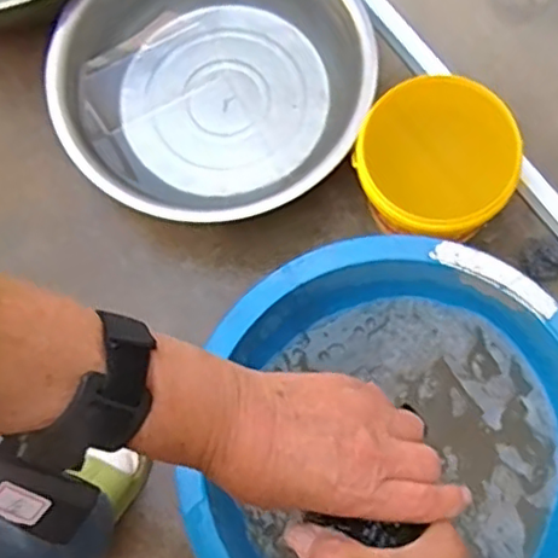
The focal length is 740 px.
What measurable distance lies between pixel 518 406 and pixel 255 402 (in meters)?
0.80

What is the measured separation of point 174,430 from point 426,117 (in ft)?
2.60

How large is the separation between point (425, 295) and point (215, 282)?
1.068 feet

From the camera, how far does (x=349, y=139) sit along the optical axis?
106.7 cm

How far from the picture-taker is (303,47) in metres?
1.23

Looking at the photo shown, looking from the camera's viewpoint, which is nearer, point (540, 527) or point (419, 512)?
point (419, 512)

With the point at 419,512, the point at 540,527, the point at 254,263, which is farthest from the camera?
the point at 254,263

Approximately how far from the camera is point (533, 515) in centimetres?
98.4

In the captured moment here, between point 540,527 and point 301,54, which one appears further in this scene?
point 301,54

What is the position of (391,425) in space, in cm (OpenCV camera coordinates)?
(5.7, 7.5, 36.8)

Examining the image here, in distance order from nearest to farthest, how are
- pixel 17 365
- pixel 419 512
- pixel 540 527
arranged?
pixel 17 365 → pixel 419 512 → pixel 540 527

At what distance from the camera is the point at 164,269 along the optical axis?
3.939 feet

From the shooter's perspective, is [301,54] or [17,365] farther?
[301,54]

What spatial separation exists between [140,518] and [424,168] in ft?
2.15

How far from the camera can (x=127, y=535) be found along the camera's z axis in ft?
3.56

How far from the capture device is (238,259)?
1.19 m

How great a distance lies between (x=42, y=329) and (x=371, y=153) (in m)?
0.81

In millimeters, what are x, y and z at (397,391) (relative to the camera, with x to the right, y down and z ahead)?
(174, 165, 1060)

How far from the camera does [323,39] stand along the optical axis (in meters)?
1.29

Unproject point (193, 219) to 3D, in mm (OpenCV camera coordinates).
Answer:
(-130, -91, 1151)

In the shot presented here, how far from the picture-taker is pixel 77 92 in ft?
3.85

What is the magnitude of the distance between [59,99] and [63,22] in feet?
0.42

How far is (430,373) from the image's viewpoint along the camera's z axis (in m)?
1.06
